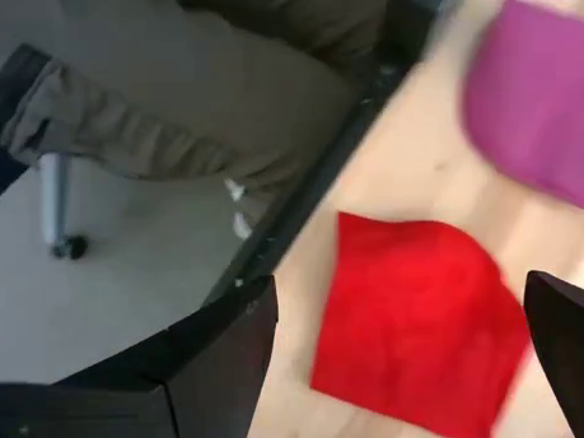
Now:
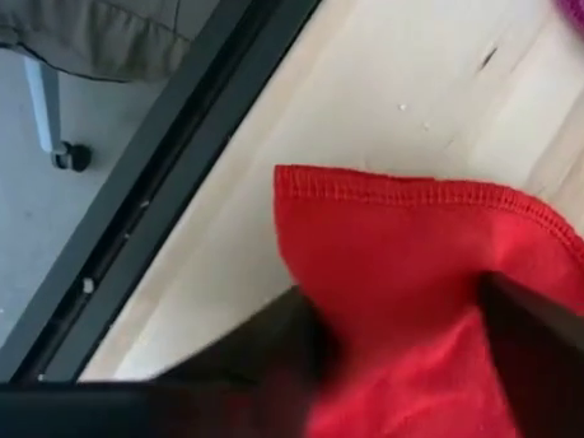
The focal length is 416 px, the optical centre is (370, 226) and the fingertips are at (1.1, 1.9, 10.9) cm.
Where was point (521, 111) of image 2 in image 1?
[457, 191]
